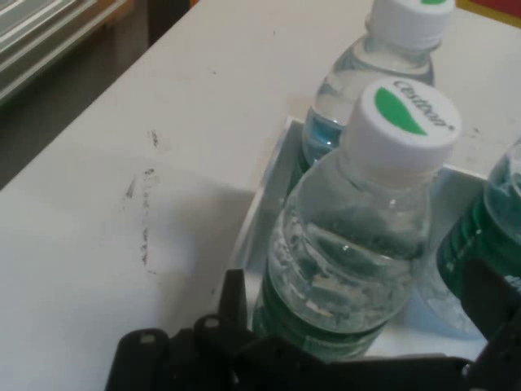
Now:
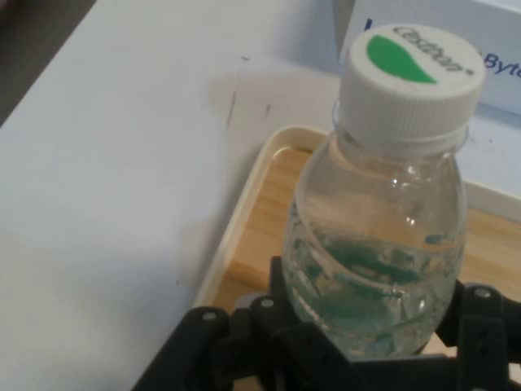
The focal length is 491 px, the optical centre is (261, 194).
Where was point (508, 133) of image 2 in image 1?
out of view
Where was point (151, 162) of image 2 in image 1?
out of view
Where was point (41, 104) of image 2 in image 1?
out of view
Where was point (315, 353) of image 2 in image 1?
on the gripper
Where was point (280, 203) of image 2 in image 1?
out of view
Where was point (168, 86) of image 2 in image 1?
out of view
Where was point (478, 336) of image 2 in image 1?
on the gripper
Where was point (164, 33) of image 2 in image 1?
out of view
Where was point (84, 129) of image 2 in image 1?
out of view
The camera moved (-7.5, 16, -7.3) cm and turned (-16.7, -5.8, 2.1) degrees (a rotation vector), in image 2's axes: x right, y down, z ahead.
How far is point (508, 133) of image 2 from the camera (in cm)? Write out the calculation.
Same point in image 1: out of view, so can't triangulate
Depth ≈ 32.6 cm
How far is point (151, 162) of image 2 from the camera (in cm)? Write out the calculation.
Same point in image 1: out of view, so can't triangulate
Depth ≈ 30.4 cm
